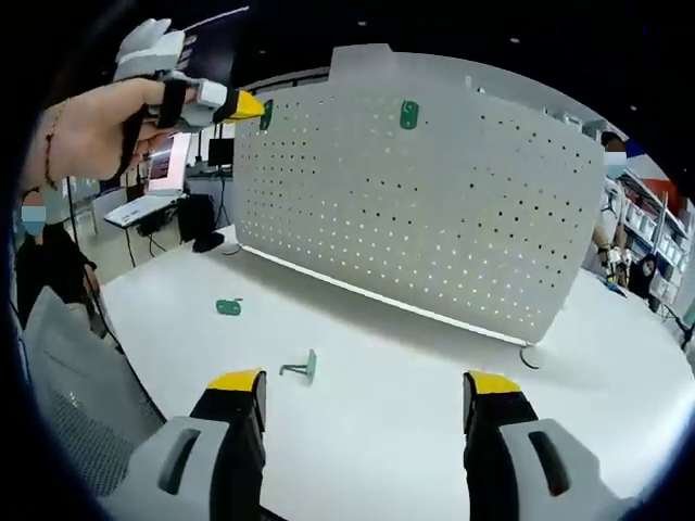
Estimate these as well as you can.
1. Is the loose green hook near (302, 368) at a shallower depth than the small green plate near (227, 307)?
Yes
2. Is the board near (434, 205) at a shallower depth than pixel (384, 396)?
No
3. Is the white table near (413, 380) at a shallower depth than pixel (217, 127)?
Yes
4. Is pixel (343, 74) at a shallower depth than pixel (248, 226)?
No
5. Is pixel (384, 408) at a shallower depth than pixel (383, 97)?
Yes
